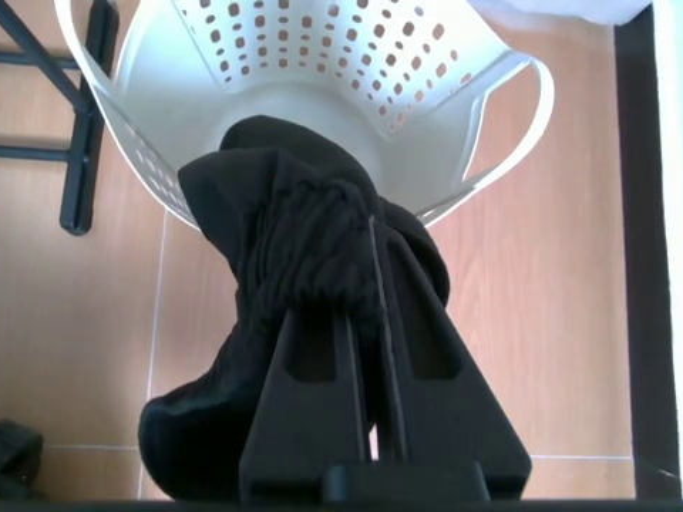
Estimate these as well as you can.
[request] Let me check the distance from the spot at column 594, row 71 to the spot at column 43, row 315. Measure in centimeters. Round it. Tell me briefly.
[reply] About 109 cm.
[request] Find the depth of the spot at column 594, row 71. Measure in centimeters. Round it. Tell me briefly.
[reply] About 93 cm.
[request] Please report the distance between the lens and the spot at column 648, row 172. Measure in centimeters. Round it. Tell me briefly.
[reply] 84 cm or so.
